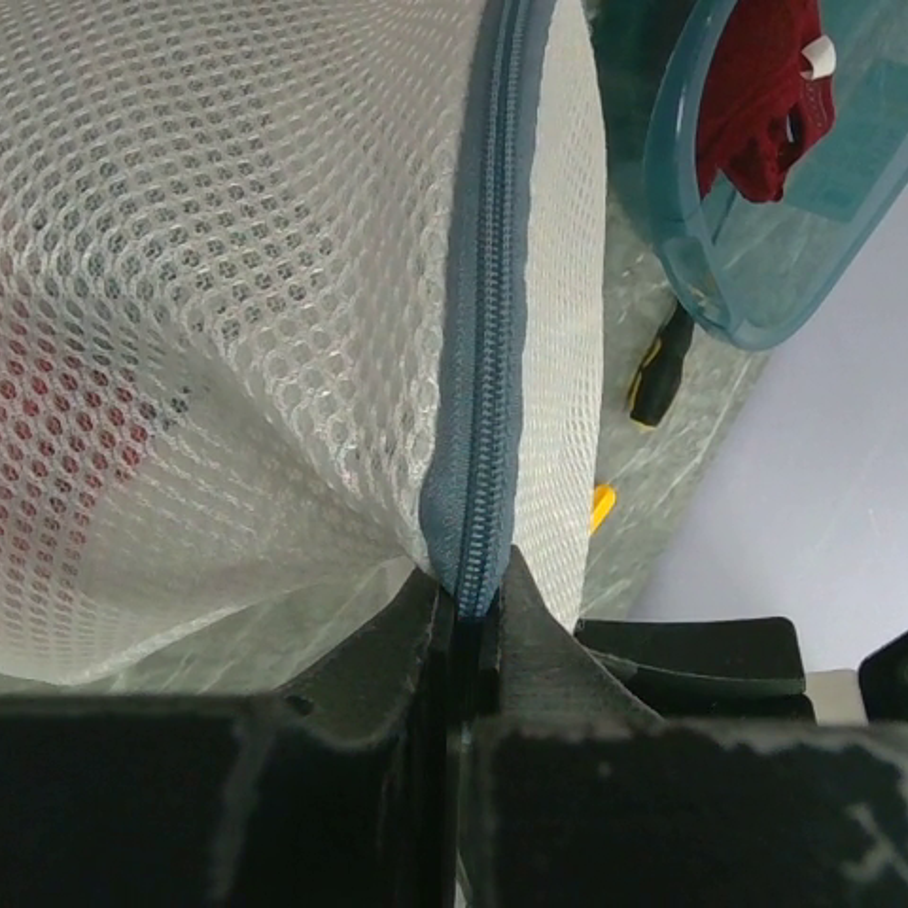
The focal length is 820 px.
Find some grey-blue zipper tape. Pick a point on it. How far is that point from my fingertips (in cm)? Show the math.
Where the fingertips would meet: at (482, 555), depth: about 14.9 cm
Grey-blue zipper tape: at (470, 483), depth: about 10.2 cm
Ahead = object depth - fingertip depth = 10.2 - 14.9 = -4.7 cm
Right of the fingertips: about 0.0 cm
Down from the fingertips: about -1.4 cm
Distance = sqrt(ahead^2 + right^2 + down^2) = sqrt((-4.7)^2 + 0.0^2 + (-1.4)^2) = 4.9 cm
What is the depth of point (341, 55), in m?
0.123
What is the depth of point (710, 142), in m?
0.379
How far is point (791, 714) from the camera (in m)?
0.239
